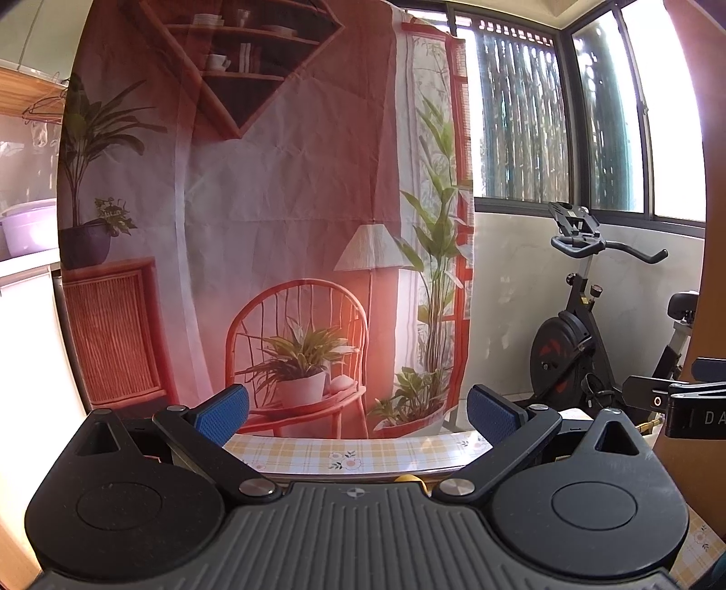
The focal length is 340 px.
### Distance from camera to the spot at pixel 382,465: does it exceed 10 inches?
yes

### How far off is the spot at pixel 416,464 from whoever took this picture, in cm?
60.9 centimetres

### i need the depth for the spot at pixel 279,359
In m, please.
0.809 metres

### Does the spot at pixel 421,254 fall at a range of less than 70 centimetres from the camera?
no

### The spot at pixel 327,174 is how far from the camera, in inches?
30.8 inches

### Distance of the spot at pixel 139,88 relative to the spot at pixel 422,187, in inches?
32.3 inches

